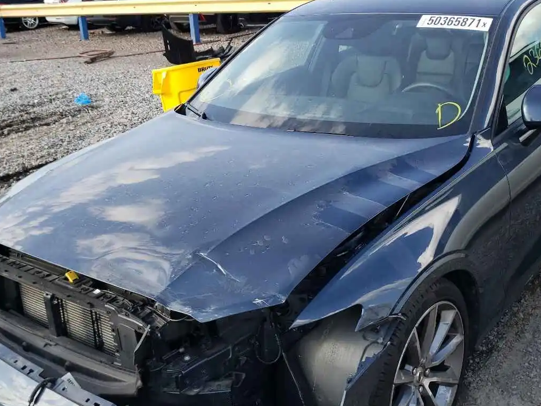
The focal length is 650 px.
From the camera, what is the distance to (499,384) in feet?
10.2

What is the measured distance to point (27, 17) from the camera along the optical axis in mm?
17286

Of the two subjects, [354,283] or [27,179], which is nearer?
[354,283]

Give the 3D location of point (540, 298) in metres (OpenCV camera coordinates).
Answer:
(1.56, 0.55, 3.81)

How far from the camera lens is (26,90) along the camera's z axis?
1031 centimetres

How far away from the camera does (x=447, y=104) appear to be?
305 centimetres

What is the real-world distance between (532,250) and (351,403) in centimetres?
161

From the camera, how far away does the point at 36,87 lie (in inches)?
414

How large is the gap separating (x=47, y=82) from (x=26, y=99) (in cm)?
134

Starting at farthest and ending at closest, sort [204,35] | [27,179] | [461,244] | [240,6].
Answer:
[204,35]
[240,6]
[27,179]
[461,244]

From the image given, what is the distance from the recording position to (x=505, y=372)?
126 inches

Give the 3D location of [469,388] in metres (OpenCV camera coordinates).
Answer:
(0.95, 0.89, 3.10)

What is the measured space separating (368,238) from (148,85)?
27.2ft

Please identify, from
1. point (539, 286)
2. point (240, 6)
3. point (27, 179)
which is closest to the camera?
point (27, 179)

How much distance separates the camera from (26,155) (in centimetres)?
691

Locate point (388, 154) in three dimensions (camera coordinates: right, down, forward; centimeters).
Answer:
(50, -20, 280)

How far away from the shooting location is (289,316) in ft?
7.21

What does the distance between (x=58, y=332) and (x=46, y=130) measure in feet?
19.8

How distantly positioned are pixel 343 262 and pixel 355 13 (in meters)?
1.90

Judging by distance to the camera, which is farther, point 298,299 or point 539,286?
point 539,286

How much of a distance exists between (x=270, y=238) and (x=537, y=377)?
1.73 meters

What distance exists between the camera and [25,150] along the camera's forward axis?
709 centimetres

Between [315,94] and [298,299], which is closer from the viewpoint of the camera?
[298,299]
